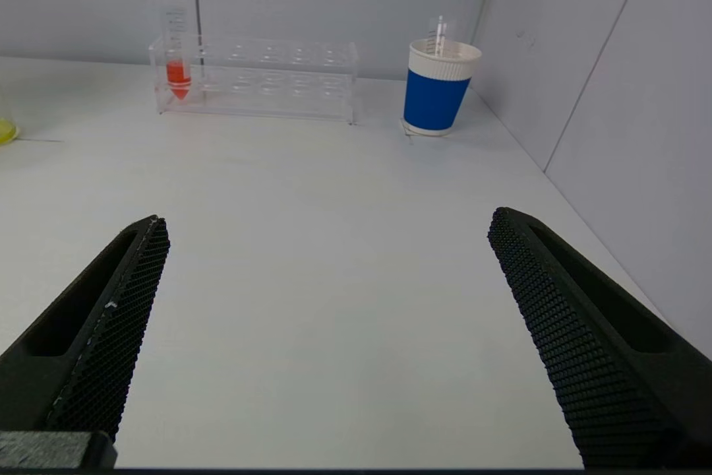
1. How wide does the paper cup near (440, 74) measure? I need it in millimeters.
62 mm
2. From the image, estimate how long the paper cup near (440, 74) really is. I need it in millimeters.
108 mm
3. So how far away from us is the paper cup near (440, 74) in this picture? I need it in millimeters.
450 mm
